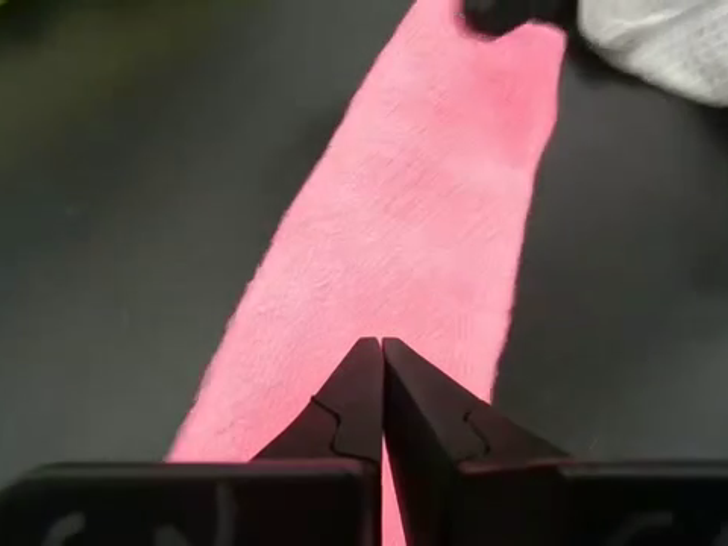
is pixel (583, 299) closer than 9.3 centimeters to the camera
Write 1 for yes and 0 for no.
0
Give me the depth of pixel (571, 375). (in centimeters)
20.7 centimeters
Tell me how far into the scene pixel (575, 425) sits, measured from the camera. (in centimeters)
19.9 centimeters
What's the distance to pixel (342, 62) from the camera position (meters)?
0.238 meters
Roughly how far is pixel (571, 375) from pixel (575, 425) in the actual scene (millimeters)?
20 millimeters
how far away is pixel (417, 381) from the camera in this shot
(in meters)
0.082 meters
